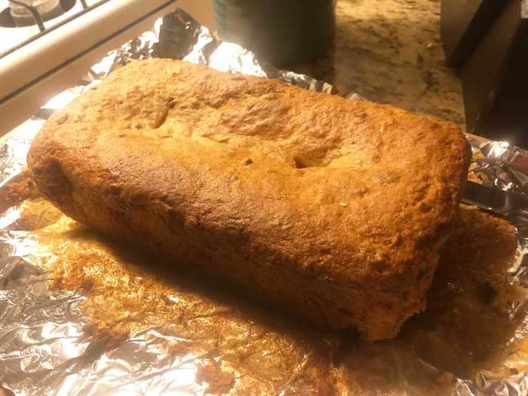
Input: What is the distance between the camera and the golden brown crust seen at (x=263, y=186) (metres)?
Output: It's roughly 0.354 metres from the lens.
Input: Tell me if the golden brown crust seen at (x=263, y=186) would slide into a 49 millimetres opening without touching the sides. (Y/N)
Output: N.
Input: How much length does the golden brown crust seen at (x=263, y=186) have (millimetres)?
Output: 215 millimetres or so.
